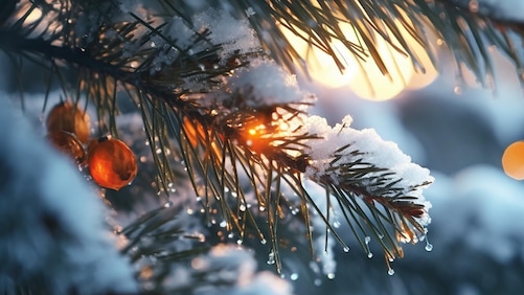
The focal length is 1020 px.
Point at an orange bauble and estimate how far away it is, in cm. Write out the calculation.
Location: (111, 163)
Opposite edges: (95, 140), (126, 185)
Size in the image = √((126 - 95)² + (185 - 140)²) = 55 px
Physical size ≈ 2.5 cm
Depth = focal length × physical size / size in the image = 1020 × 2.5 / 55 = 46.4 cm
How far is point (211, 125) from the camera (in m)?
0.47
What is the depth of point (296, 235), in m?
0.57
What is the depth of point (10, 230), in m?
0.43
